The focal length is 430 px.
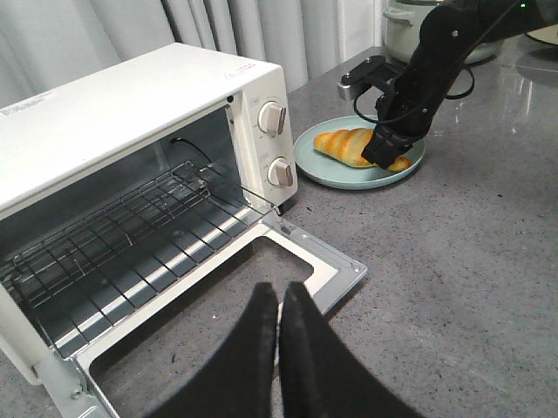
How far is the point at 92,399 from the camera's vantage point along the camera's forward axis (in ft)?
1.183

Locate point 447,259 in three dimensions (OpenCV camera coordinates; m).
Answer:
(0.188, 0.075, 0.483)

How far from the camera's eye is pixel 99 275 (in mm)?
481

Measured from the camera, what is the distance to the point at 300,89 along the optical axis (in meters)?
0.906

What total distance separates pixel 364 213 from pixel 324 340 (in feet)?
1.612

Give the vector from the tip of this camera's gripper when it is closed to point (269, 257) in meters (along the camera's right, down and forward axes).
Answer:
(-0.011, 0.047, 0.403)

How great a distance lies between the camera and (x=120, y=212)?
0.571m

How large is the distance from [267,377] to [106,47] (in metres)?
0.643

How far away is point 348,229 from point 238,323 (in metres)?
0.465

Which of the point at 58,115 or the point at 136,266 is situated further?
the point at 136,266

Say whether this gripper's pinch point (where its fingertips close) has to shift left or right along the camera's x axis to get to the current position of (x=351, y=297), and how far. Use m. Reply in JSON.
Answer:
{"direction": "right", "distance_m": 0.077}

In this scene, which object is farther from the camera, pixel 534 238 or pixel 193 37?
pixel 193 37

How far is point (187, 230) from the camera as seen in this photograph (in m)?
0.523

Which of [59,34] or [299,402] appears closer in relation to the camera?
[299,402]

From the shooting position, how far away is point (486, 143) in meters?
0.654

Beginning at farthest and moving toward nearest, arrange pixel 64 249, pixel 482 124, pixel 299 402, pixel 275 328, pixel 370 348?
pixel 482 124 > pixel 64 249 > pixel 370 348 > pixel 275 328 > pixel 299 402

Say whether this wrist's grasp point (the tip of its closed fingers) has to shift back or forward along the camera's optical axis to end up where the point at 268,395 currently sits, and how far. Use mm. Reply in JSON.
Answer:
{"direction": "back", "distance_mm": 49}

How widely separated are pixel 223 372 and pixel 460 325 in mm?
400

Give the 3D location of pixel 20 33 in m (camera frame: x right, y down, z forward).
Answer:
(-0.335, -0.205, 0.560)

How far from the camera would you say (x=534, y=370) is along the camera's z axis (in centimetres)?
37.0

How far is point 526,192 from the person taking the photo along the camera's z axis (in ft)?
1.822

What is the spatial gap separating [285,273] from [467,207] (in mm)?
248

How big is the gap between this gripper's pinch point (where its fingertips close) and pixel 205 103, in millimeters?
325

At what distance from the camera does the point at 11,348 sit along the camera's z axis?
0.357 meters

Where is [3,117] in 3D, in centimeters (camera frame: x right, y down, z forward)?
(-28.2, -7.6, 44.3)

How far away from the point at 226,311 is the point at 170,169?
246 millimetres

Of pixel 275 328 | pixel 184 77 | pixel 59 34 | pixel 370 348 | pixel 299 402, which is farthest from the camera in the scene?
pixel 59 34
